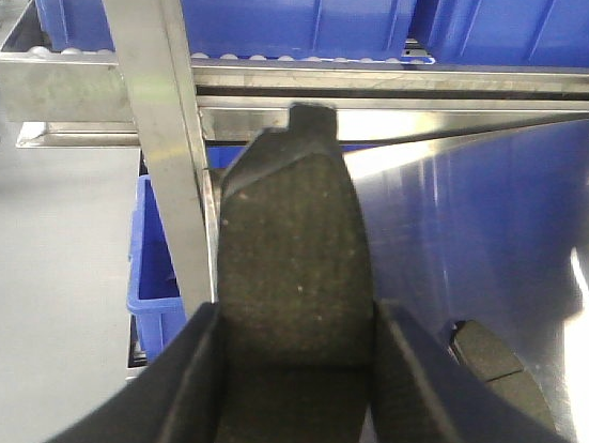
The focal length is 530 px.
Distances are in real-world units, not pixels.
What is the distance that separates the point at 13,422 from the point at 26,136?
0.921m

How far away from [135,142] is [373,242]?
31.1 cm

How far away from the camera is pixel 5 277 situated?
5.351 feet

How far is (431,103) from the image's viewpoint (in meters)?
0.610

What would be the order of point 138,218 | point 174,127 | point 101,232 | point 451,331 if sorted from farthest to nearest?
point 101,232 > point 138,218 > point 174,127 > point 451,331

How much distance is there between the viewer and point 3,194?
1975 mm

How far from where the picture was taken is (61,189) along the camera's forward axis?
1982 millimetres

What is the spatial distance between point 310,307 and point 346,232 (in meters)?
0.018

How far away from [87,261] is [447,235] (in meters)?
1.428

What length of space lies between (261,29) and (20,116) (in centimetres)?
28.9

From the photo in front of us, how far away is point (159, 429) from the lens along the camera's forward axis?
7.2 cm

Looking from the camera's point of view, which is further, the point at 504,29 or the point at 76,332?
the point at 76,332

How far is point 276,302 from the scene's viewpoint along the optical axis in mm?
113

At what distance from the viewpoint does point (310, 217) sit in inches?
4.24

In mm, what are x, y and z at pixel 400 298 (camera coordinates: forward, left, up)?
(429, -86, -62)

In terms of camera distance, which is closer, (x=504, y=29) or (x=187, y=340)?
(x=187, y=340)

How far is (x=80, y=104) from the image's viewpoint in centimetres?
55.7

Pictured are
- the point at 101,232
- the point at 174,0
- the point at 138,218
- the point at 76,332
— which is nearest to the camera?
the point at 174,0

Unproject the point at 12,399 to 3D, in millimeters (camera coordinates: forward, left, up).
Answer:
(1297, 677, -427)

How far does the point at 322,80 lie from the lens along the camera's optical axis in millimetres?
598

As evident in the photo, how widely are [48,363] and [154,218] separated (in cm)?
62.2

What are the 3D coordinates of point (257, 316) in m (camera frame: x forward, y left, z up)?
(0.114, 0.008, -0.020)

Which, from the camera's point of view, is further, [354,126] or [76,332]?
[76,332]
